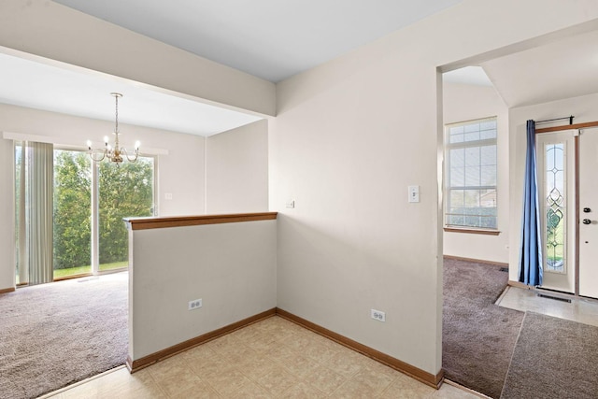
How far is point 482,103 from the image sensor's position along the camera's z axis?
202 inches

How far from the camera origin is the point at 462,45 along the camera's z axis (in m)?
1.84

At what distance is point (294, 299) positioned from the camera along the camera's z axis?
2984 millimetres

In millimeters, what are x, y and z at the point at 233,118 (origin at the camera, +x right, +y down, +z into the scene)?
(-1075, -1326, 4512)

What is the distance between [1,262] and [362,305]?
4910mm

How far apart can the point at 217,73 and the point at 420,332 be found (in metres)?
2.87

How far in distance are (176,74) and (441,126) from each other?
87.2 inches

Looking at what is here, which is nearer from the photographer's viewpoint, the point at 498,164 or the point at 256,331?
the point at 256,331

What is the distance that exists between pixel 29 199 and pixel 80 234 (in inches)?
32.9

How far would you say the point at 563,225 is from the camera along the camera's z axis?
12.0ft

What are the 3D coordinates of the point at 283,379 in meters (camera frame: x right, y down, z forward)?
(-0.11, 1.31, 2.01)

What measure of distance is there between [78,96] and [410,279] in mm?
4416

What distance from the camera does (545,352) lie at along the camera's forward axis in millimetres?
2301

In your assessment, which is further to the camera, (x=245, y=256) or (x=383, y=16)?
(x=245, y=256)

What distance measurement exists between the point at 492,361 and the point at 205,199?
17.5 ft

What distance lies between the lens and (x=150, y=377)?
204 cm

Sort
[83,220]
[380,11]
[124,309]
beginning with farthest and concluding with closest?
[83,220] > [124,309] > [380,11]

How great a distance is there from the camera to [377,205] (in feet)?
7.53

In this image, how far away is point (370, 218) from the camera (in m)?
2.34

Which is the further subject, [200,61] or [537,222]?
[537,222]

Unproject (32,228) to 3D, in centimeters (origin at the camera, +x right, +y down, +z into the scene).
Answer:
(-394, 43, 409)

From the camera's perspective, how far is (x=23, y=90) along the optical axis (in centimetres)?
335

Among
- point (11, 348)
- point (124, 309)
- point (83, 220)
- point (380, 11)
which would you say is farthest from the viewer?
point (83, 220)
